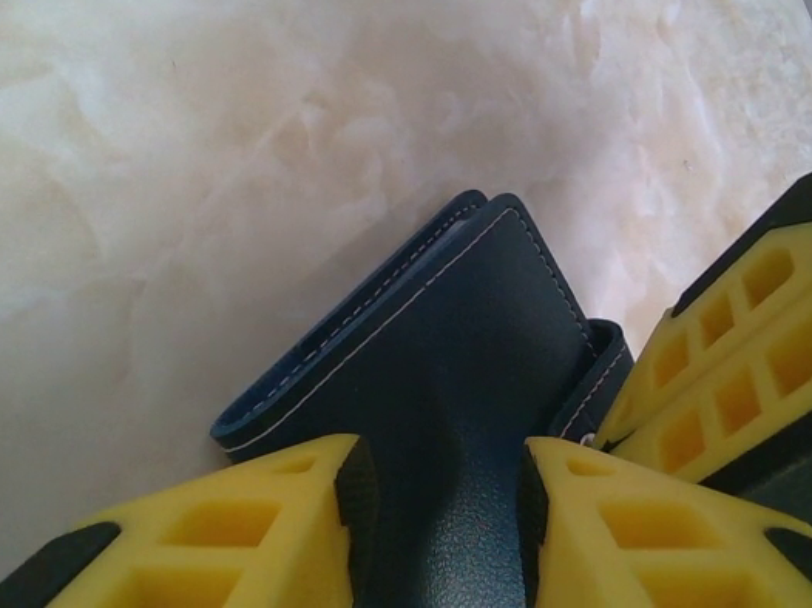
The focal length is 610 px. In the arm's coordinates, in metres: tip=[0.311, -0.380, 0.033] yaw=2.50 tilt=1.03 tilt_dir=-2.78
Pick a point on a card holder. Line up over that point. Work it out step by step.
Card holder: pixel (463, 352)
Where the gripper would land: (407, 464)
Offset right in the image ≈ 0.011 m
Offset up in the image ≈ 0.019 m
Image right, in the arm's axes = (cos(yaw), sin(yaw)) = (cos(2.50), sin(2.50)) = (-0.801, 0.598)
Image up, in the arm's axes = (-sin(yaw), cos(yaw)) = (-0.598, -0.801)
Move = offset right × image right + offset up × image up = 0.011 × (-0.801, 0.598) + 0.019 × (-0.598, -0.801) = (-0.020, -0.009) m
New position = tip + move = (0.311, -0.380) + (-0.020, -0.009) = (0.291, -0.389) m
Length of the move = √((-0.020)² + (-0.009)²) = 0.022 m
Lined up already (within 0.02 m)? 0.022 ≥ 0.02, so no
